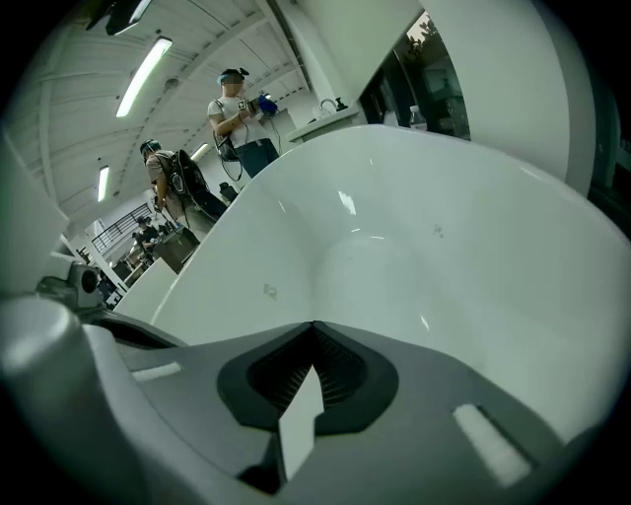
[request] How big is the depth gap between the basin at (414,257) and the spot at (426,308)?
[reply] 11.2 centimeters.
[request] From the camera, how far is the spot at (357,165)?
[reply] 67.6 centimeters.
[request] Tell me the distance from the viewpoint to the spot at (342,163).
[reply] 72.6 centimeters.
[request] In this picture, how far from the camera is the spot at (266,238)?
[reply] 57.2 centimeters.
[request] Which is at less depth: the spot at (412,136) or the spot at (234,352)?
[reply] The spot at (234,352).
